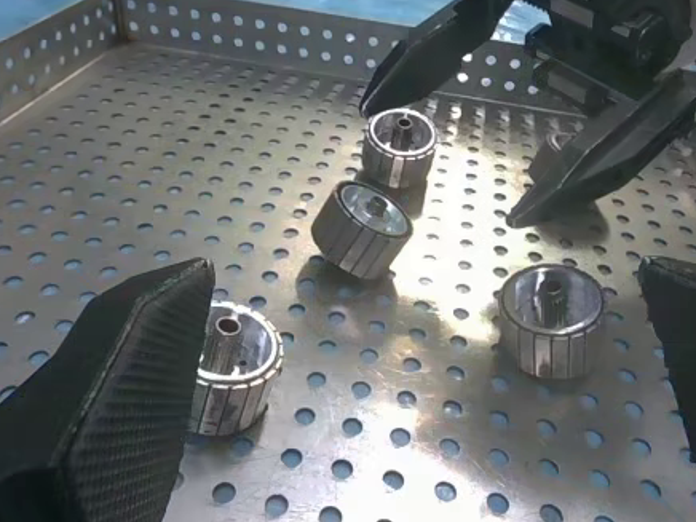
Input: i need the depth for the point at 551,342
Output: 20.6 centimeters
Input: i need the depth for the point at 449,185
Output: 30.6 centimeters
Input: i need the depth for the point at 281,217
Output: 27.7 centimeters
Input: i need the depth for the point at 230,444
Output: 18.7 centimeters
